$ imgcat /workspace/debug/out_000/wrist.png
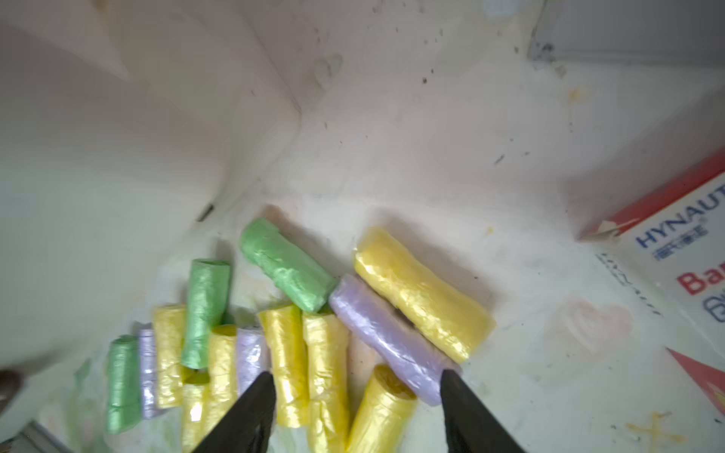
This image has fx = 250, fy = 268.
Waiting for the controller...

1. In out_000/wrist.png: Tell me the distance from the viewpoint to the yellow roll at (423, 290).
182 mm
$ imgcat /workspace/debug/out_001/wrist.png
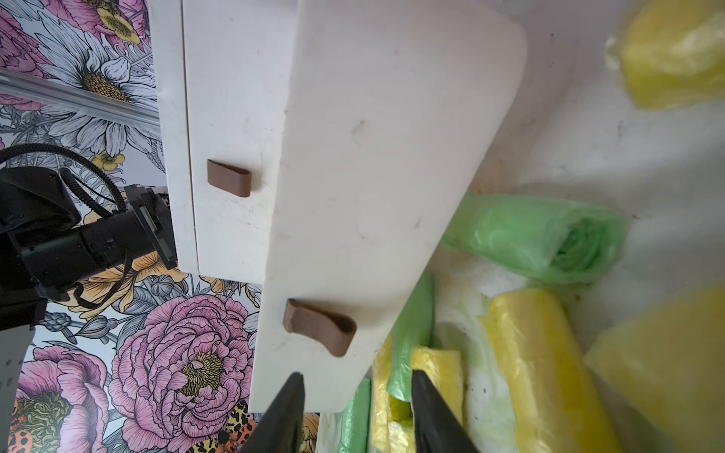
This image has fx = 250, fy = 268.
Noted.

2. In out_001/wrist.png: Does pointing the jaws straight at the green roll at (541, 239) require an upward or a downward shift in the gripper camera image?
up
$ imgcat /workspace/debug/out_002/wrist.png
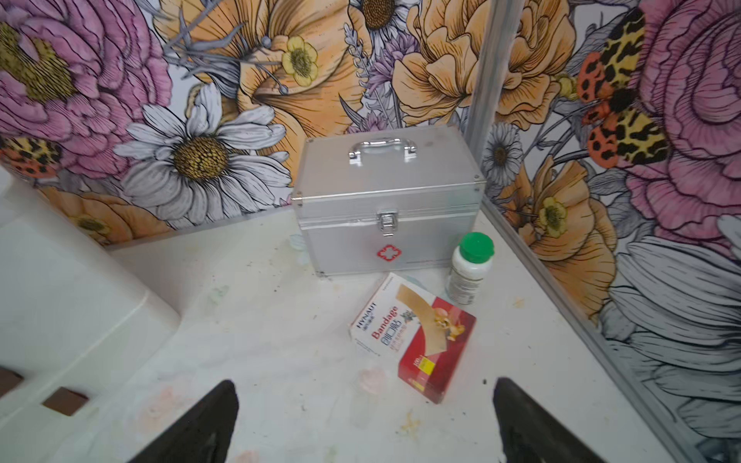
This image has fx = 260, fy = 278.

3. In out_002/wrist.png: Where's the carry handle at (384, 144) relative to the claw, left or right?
right
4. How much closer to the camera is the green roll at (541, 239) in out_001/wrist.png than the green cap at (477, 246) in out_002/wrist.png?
224 mm
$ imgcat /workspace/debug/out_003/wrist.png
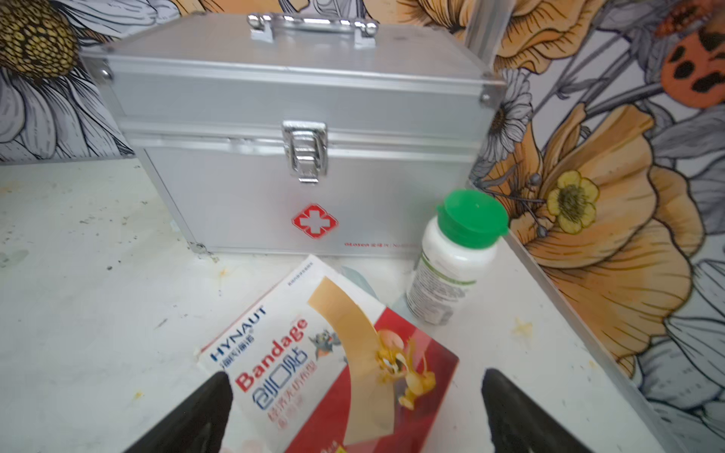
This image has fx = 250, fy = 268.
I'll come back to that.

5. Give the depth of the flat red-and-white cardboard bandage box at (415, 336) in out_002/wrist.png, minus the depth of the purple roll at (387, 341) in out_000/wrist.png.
138 mm
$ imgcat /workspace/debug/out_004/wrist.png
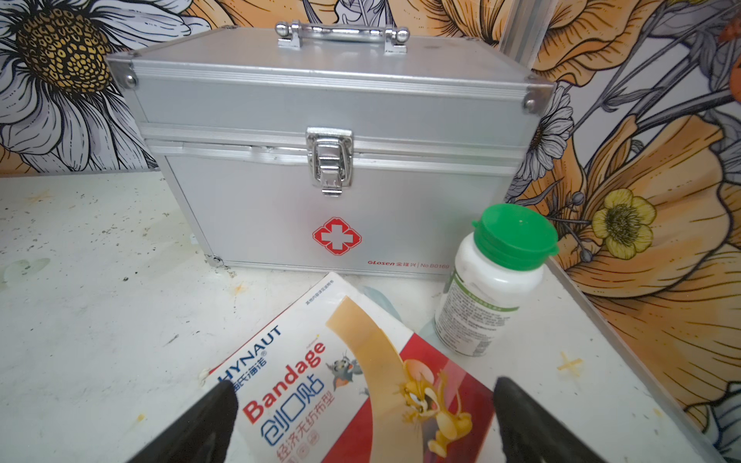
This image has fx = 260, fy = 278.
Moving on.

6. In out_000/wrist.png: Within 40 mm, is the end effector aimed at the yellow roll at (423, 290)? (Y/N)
N
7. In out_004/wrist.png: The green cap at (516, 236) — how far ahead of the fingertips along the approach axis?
64 mm
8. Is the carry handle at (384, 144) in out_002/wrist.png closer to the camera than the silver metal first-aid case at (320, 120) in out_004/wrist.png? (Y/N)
N
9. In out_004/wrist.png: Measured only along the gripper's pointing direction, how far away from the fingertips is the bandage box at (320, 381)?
35 mm
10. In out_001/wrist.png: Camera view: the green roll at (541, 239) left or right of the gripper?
right
